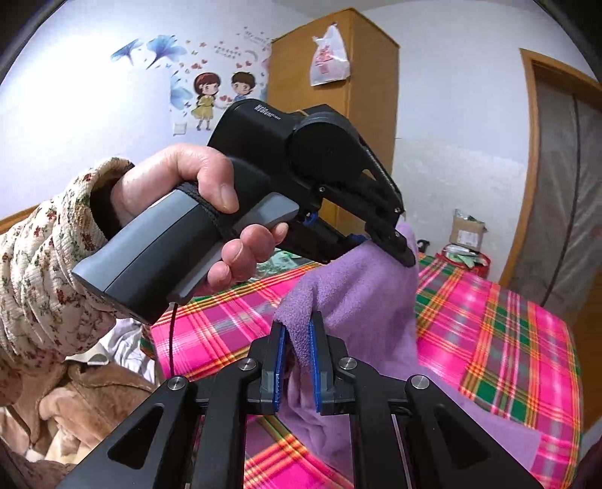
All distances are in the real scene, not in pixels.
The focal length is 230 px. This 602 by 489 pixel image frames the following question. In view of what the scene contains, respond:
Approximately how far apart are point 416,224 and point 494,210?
0.59m

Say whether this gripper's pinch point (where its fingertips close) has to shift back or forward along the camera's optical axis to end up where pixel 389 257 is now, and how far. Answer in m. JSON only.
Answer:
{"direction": "forward", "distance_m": 0.044}

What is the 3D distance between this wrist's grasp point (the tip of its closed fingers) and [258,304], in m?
0.28

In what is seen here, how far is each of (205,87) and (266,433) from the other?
1.91 m

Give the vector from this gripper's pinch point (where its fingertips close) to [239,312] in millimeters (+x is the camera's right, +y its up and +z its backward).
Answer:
(-104, -54, -246)

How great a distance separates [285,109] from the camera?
143.7 cm

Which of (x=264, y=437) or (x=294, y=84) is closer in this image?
(x=264, y=437)

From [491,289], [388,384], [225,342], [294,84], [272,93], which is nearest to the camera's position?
[388,384]

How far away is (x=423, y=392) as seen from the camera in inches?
2.37

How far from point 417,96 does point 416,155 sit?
1.525ft

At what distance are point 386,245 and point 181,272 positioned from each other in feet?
0.48

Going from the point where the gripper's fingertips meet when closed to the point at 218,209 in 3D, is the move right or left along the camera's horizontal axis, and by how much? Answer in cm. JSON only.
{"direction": "left", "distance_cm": 3.9}

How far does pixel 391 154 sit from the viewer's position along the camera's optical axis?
1.44 m

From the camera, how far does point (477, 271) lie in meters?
0.99

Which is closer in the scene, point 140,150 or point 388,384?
point 388,384

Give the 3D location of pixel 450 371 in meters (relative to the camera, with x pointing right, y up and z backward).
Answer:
(0.219, -0.164, -0.256)

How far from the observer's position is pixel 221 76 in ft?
4.20

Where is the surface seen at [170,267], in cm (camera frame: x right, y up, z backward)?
(-5.6, -0.4, -8.8)

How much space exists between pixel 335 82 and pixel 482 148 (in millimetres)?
982

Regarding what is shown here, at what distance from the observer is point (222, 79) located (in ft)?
4.25

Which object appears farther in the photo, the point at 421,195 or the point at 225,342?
the point at 421,195

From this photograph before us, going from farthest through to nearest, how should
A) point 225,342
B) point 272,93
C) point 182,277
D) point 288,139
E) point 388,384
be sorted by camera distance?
point 272,93 > point 225,342 > point 288,139 > point 182,277 > point 388,384

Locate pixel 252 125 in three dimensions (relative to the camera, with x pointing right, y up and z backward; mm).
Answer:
(-28, 77, -116)

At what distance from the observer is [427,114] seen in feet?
3.88

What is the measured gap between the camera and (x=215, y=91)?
51.29 inches

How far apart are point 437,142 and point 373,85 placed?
559 millimetres

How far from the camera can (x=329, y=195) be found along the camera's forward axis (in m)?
0.15
